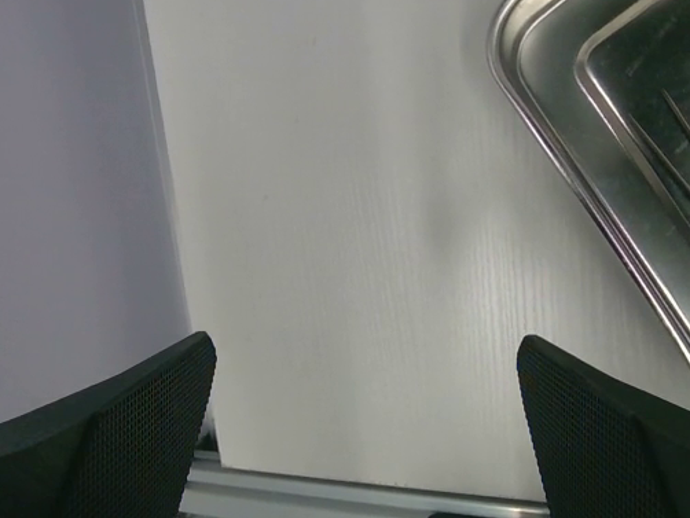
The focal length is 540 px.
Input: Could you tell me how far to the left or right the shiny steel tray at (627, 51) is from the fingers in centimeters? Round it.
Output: Right: 13 centimetres
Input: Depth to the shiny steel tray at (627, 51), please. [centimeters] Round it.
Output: 26 centimetres
